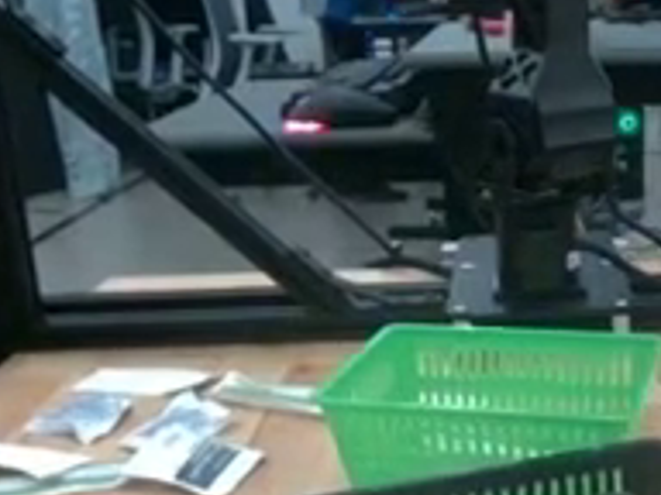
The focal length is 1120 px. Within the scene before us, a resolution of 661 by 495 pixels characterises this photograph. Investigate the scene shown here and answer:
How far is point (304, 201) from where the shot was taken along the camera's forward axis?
44.19 inches

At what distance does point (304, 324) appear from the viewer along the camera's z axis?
0.785 m

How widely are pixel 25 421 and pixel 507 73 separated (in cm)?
35.9

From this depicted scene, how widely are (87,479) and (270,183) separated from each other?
0.518 m

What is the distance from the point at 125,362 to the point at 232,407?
12.9cm

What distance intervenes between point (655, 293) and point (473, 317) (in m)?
0.139

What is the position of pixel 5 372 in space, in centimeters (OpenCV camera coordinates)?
(-20.6, 8.4, 77.8)

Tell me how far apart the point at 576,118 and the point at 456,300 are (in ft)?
0.473

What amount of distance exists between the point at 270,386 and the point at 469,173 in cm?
20.4

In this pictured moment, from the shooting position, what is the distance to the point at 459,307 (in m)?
0.734

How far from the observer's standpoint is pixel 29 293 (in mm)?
819

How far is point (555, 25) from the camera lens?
692 mm

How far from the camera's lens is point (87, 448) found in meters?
0.634

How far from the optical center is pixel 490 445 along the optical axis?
1.632 ft

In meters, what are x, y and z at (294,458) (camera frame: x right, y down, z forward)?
(-0.017, 0.113, 0.600)

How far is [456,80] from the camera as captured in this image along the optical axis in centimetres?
106.7

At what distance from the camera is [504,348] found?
59.5cm

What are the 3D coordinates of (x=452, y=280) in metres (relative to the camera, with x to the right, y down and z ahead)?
(0.087, 0.023, 0.781)
